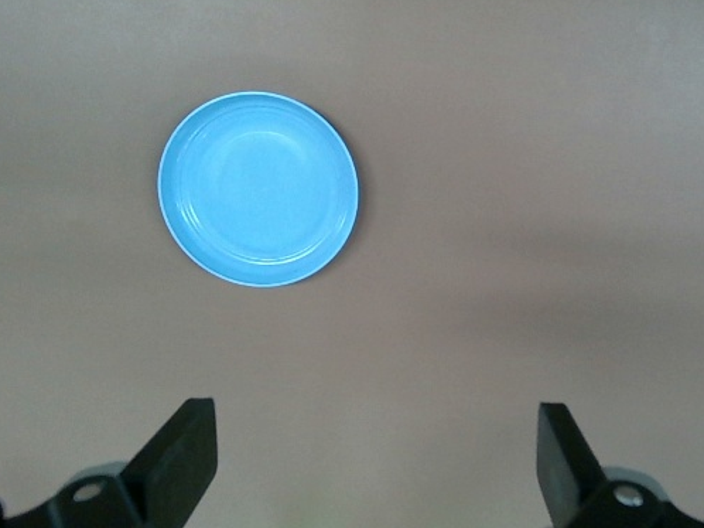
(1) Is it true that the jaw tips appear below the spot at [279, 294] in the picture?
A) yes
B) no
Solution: A
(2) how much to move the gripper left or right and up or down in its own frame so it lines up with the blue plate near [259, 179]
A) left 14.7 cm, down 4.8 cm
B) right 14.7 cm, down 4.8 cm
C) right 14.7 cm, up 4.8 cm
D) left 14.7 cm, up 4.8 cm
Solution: D
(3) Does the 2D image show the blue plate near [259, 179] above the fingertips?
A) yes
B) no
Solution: A
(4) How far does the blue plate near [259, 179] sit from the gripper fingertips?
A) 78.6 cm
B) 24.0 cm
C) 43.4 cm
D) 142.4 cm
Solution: C
